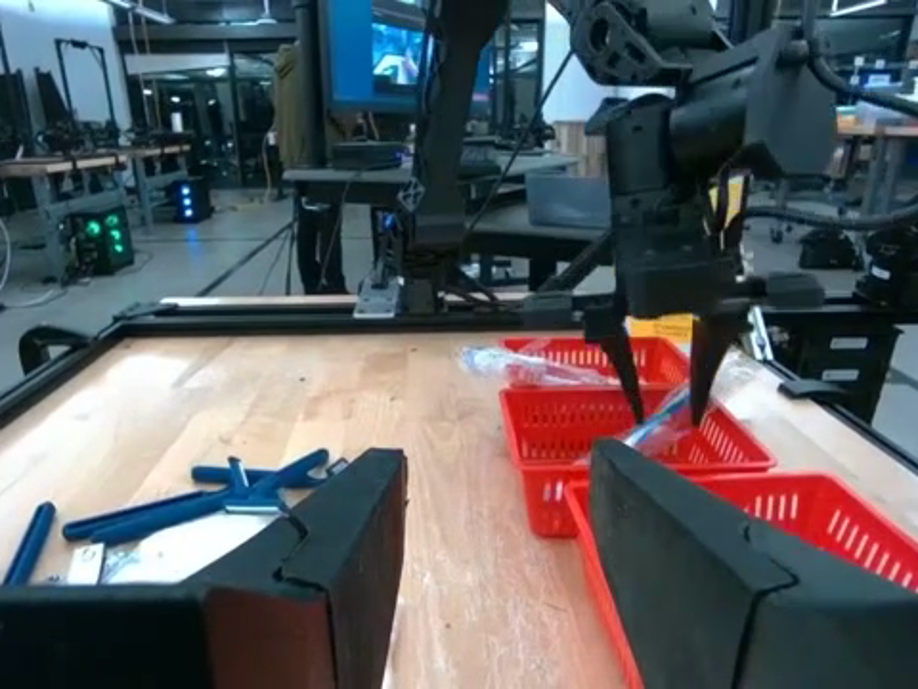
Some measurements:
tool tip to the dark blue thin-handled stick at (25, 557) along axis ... 197 millimeters.
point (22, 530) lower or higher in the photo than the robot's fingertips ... Lower.
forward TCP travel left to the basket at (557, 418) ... 318 millimeters.
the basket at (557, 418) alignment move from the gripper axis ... Right 77 millimeters, down 148 millimeters.
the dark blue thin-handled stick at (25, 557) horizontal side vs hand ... Left.
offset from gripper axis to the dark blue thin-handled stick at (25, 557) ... Left 250 millimeters, down 179 millimeters.
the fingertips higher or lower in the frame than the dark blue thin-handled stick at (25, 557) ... Higher.
